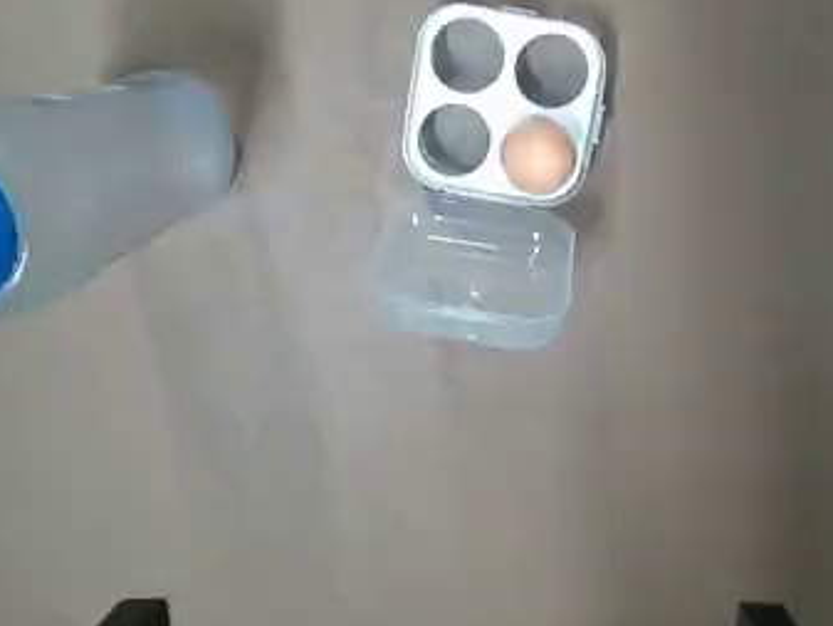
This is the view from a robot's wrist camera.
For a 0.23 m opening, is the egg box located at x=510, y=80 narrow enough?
Yep
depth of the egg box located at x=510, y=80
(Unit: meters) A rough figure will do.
0.53 m
